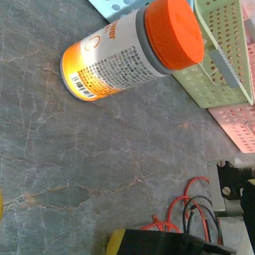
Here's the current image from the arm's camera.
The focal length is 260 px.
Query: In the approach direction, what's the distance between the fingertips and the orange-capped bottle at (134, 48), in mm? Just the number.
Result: 101
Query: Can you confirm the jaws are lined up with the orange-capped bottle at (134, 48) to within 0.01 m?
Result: Nope
